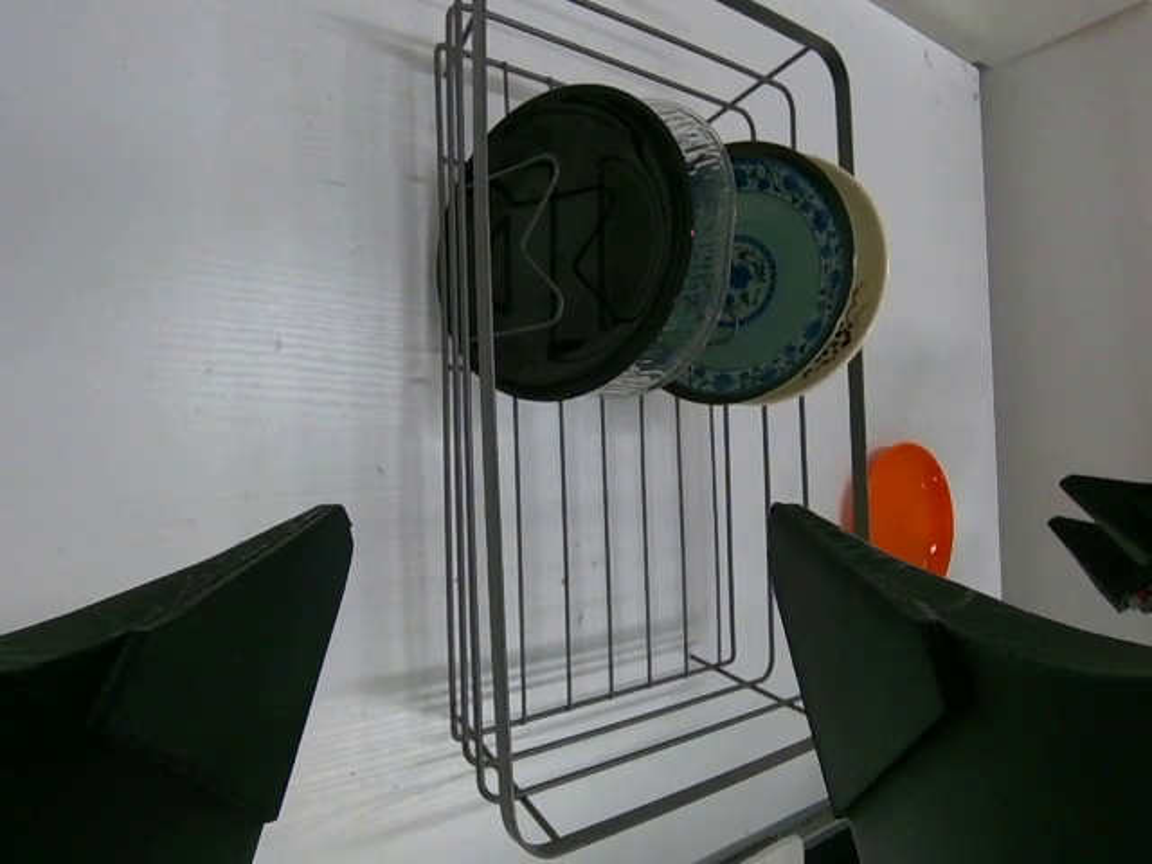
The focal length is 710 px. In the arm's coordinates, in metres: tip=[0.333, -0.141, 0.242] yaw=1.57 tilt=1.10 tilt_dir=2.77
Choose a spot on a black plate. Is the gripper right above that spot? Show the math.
Black plate: pixel (567, 243)
Where the gripper would land: (293, 513)
Offset right in the image ≈ 0.099 m
Offset up in the image ≈ 0.125 m
Image right, in the arm's axes = (cos(yaw), sin(yaw)) = (cos(1.57), sin(1.57)) = (0.001, 1.000)
Image up, in the arm's axes = (-sin(yaw), cos(yaw)) = (-1.000, 0.001)
Move = offset right × image right + offset up × image up = 0.099 × (0.001, 1.000) + 0.125 × (-1.000, 0.001) = (-0.125, 0.099) m
Goal = tip + move = (0.333, -0.141) + (-0.125, 0.099) = (0.208, -0.042) m
Length of the move = √((-0.125)² + 0.099²) = 0.159 m
Lined up (within 0.02 m)? 0.159 ≥ 0.02, so no
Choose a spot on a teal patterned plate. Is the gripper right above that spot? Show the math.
Teal patterned plate: pixel (765, 270)
Where the gripper would land: (293, 513)
Offset right in the image ≈ 0.234 m
Offset up in the image ≈ 0.136 m
Image right, in the arm's axes = (cos(yaw), sin(yaw)) = (cos(1.57), sin(1.57)) = (0.001, 1.000)
Image up, in the arm's axes = (-sin(yaw), cos(yaw)) = (-1.000, 0.001)
Move = offset right × image right + offset up × image up = 0.234 × (0.001, 1.000) + 0.136 × (-1.000, 0.001) = (-0.136, 0.234) m
Goal = tip + move = (0.333, -0.141) + (-0.136, 0.234) = (0.197, 0.093) m
Length of the move = √((-0.136)² + 0.234²) = 0.271 m
Lined up (within 0.02 m)? 0.271 ≥ 0.02, so no
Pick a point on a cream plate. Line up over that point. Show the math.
Cream plate: pixel (864, 224)
Where the gripper would land: (293, 513)
Offset right in the image ≈ 0.257 m
Offset up in the image ≈ 0.153 m
Image right, in the arm's axes = (cos(yaw), sin(yaw)) = (cos(1.57), sin(1.57)) = (0.001, 1.000)
Image up, in the arm's axes = (-sin(yaw), cos(yaw)) = (-1.000, 0.001)
Move = offset right × image right + offset up × image up = 0.257 × (0.001, 1.000) + 0.153 × (-1.000, 0.001) = (-0.153, 0.257) m
Goal = tip + move = (0.333, -0.141) + (-0.153, 0.257) = (0.180, 0.116) m
Length of the move = √((-0.153)² + 0.257²) = 0.299 m
Lined up before the move (within 0.02 m)? 0.299 ≥ 0.02, so no
